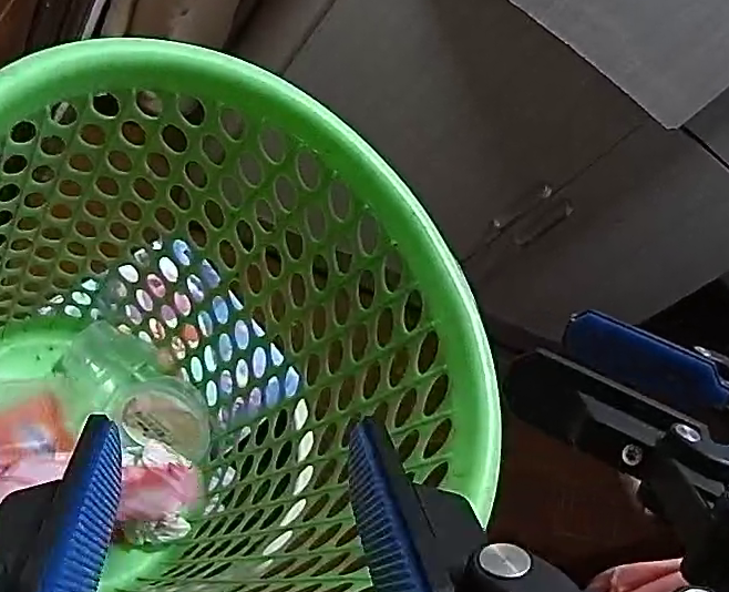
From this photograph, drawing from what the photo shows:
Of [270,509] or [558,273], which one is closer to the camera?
[270,509]

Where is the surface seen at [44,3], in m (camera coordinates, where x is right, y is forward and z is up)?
(-0.182, 0.341, 0.172)

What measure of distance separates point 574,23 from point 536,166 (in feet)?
0.69

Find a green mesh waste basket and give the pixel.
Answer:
[34, 131]

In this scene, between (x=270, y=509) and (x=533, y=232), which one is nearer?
(x=270, y=509)

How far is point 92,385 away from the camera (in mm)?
431

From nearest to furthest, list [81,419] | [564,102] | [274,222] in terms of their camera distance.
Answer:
[274,222]
[81,419]
[564,102]

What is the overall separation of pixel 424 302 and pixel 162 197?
154 mm

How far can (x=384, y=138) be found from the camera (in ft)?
2.41

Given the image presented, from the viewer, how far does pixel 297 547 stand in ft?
1.12

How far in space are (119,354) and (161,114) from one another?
203 millimetres

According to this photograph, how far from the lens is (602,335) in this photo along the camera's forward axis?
0.722ft

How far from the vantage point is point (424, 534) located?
90mm

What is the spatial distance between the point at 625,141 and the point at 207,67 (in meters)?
0.56

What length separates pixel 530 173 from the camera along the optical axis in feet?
2.53

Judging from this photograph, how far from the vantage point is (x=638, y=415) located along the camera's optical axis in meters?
0.16

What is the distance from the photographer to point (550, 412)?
16.6 cm

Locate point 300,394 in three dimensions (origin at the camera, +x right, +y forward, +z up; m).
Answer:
(-0.038, 0.413, -0.060)

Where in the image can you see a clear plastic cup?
(134, 386)
